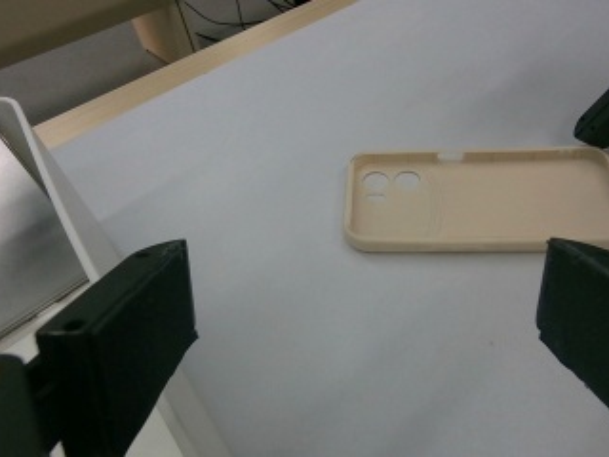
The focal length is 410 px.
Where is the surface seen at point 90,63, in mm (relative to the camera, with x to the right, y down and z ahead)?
(-1058, -819, 2118)

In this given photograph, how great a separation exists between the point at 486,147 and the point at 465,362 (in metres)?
0.166

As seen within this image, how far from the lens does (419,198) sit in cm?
26.3

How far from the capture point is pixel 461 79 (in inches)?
13.89

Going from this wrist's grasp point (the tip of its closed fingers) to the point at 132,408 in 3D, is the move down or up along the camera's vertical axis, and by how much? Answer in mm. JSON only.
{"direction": "down", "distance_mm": 23}

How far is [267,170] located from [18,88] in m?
2.275

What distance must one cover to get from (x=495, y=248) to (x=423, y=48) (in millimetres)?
253

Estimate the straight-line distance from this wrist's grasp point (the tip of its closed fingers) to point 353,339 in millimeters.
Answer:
106

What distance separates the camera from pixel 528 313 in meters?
0.202

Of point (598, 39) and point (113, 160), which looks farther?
point (598, 39)

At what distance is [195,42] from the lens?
1.692m

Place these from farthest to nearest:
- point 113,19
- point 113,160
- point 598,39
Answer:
point 113,19 → point 598,39 → point 113,160

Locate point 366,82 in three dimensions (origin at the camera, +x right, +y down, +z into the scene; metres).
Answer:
(0.056, -0.131, 0.369)

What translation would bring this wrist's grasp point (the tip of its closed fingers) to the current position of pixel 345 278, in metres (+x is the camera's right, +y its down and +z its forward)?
(0.006, 0.021, 0.119)

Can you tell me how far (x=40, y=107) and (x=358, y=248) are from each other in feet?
6.879

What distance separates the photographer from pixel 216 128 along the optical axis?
0.351 m

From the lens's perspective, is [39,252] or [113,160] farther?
[113,160]

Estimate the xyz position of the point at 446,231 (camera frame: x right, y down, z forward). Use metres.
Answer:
(0.085, 0.002, 0.242)

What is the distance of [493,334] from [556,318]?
123 millimetres

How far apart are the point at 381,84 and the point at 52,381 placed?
351mm

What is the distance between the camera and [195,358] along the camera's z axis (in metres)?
0.213

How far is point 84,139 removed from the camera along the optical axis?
0.368 m

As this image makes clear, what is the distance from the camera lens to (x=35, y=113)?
1.859 meters

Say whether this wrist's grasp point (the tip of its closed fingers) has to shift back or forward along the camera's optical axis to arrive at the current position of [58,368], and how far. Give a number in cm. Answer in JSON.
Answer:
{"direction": "back", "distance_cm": 4.9}

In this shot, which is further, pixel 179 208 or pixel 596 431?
pixel 179 208

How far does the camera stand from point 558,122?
296 millimetres

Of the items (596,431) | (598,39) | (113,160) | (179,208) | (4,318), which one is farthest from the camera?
(598,39)
